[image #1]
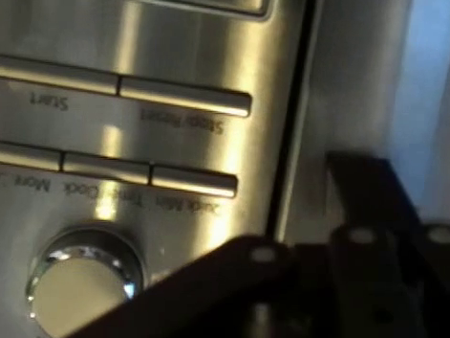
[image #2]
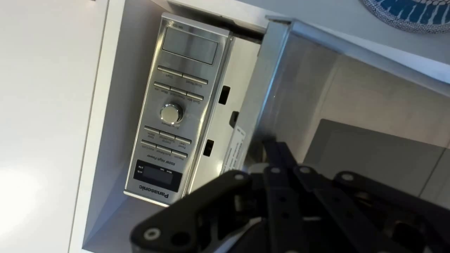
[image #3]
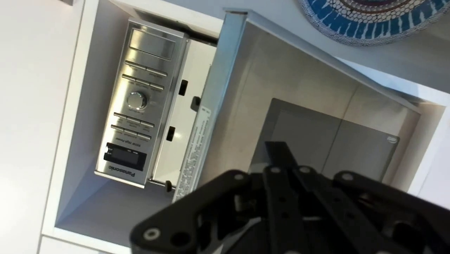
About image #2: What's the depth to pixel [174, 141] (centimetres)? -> 34.7cm
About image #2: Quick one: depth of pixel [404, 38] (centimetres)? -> 62.4cm
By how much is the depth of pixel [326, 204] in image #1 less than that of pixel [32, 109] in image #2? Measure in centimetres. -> 18.4cm
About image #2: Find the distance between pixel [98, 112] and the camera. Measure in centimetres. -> 32.5cm
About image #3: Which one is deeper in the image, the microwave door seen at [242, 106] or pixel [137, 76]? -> pixel [137, 76]
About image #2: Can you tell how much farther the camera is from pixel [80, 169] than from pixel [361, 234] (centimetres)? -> 27.9cm
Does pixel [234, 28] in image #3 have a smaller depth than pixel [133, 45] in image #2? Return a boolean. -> true
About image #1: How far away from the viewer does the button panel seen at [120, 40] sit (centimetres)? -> 16.8cm
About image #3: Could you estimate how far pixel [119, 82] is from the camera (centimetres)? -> 39.5cm
